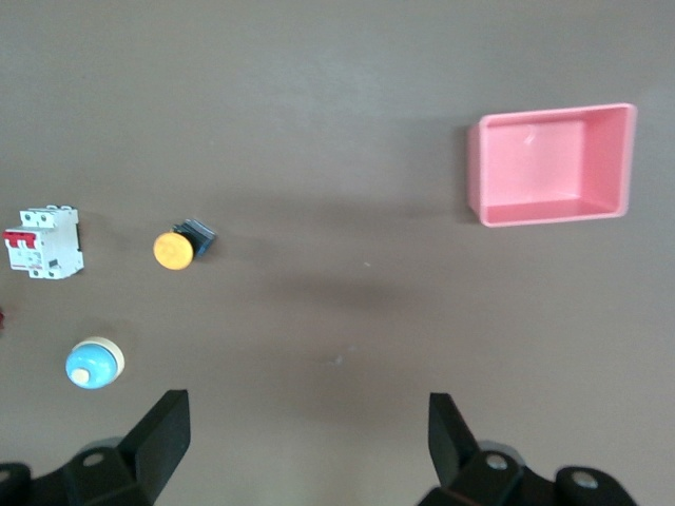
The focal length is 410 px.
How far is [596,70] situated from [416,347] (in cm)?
37.7

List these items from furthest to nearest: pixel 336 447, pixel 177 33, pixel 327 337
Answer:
pixel 336 447
pixel 327 337
pixel 177 33

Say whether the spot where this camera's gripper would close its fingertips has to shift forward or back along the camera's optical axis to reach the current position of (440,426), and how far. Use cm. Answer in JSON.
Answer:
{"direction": "back", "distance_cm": 3.2}

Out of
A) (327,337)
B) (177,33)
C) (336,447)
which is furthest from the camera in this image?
(336,447)

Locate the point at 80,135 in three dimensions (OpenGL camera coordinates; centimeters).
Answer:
(-29.6, 13.6, -46.1)

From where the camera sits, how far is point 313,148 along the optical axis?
0.463m

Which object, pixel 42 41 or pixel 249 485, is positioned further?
pixel 249 485

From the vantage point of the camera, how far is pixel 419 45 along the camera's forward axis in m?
0.434

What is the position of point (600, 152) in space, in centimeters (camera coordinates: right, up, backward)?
(27.7, 10.9, -43.1)

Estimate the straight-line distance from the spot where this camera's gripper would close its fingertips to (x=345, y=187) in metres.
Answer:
0.340

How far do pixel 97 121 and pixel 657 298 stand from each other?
70.3 cm

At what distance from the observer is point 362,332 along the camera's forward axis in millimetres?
521

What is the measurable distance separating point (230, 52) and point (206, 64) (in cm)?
3.0

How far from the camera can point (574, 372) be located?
53.2 cm

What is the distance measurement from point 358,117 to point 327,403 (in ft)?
1.204

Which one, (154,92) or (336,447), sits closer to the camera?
(154,92)

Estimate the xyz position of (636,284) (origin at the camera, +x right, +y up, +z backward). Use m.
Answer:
(0.366, -0.036, -0.500)

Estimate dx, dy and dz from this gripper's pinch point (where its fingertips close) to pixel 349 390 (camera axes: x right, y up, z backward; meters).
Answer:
(0.023, -0.121, -0.379)

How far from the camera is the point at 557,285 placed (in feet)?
1.646

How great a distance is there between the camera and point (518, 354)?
0.526m

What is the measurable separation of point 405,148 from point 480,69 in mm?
114

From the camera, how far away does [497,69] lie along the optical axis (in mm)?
439

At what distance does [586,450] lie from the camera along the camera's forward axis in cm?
56.2

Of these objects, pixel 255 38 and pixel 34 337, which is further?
pixel 34 337

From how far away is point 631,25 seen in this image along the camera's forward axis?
42.7 centimetres

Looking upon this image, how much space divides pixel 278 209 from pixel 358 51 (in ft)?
0.637

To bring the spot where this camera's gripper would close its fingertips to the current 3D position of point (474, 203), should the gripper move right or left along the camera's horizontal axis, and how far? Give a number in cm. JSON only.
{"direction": "right", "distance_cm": 15.9}
